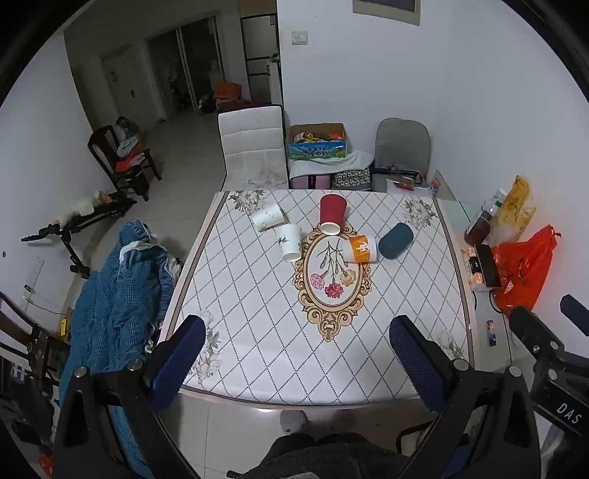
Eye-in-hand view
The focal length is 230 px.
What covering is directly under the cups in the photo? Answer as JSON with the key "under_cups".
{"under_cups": "tablecloth"}
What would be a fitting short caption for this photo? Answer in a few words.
Cups on a dining table
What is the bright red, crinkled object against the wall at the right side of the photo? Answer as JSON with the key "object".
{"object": "plastic bag"}
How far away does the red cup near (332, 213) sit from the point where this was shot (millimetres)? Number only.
672
